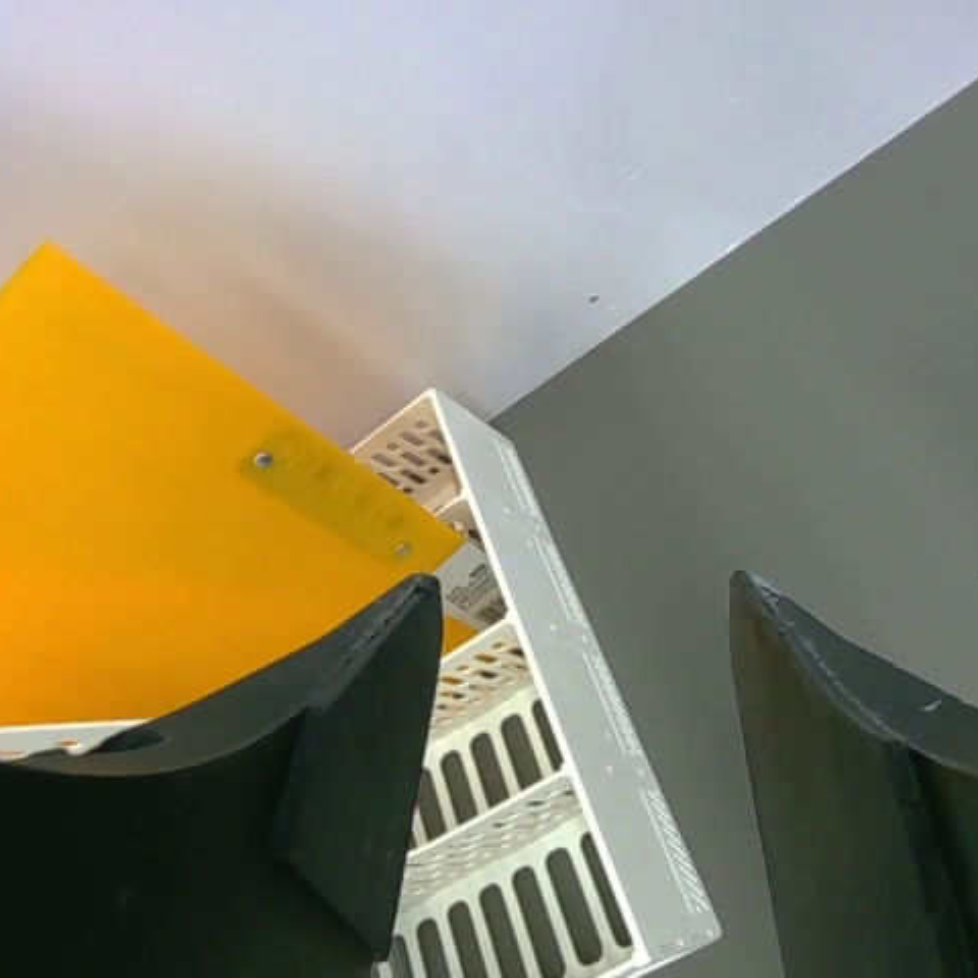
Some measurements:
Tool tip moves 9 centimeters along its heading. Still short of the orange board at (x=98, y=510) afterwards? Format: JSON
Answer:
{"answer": true}
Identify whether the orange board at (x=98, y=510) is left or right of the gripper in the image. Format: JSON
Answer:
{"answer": "left"}
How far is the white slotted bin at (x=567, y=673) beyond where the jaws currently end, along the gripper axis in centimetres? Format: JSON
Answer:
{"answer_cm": 11.1}
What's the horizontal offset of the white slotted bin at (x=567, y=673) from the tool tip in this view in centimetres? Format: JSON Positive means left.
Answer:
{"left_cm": 0.7}
